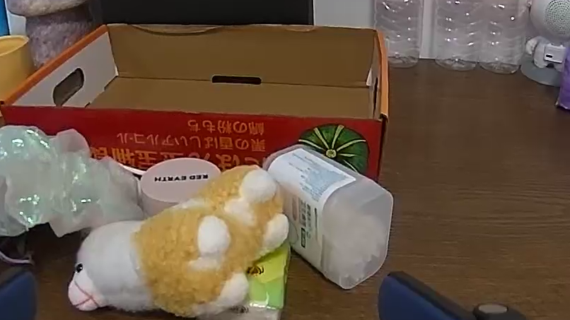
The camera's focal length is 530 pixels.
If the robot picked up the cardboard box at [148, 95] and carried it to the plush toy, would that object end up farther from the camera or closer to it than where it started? closer
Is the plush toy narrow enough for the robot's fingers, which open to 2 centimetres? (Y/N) N
